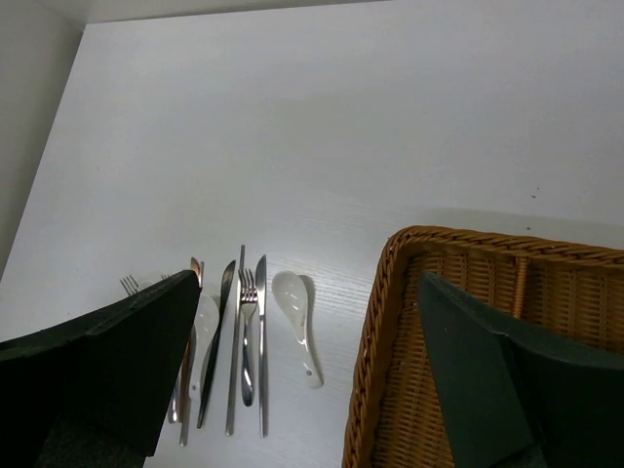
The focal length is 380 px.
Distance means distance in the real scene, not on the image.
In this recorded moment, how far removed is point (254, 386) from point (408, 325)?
0.201m

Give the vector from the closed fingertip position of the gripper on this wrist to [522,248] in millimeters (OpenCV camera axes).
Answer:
(184, -4, 186)

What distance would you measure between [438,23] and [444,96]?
0.335ft

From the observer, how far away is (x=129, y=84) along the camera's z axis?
2.151 feet

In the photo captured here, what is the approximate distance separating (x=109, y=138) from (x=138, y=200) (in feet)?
0.470

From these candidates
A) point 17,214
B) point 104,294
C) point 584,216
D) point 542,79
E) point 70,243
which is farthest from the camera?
point 17,214

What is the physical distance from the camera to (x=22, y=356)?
6.7cm

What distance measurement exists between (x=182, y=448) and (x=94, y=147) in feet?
1.646

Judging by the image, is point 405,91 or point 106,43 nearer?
point 405,91

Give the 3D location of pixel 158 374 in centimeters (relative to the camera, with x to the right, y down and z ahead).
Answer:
(-4.9, 4.3, 11.4)

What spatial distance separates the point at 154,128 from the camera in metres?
0.612

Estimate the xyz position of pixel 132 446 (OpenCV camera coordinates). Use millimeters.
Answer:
(-49, 56, 99)

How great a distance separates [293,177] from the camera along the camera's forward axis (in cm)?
50.1

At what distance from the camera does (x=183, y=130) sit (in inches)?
23.17

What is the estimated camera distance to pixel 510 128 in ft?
1.372

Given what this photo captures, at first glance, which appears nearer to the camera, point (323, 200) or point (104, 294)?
point (323, 200)

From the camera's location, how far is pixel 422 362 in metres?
0.394

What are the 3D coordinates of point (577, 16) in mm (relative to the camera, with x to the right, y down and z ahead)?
(284, -238, 419)

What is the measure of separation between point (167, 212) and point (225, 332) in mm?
205

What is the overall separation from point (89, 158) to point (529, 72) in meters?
0.674

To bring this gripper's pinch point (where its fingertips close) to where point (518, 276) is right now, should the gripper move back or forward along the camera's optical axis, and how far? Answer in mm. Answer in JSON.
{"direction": "forward", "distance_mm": 182}

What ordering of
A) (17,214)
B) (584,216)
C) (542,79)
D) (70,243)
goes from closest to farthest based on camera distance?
(584,216) → (542,79) → (70,243) → (17,214)

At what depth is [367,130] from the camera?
47.9 centimetres

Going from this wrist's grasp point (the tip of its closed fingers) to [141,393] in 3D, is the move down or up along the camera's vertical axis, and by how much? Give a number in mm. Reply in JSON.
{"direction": "down", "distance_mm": 26}

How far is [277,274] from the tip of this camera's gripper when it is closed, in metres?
0.316

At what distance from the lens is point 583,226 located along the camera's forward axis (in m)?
0.374

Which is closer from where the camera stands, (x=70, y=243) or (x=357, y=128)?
(x=357, y=128)
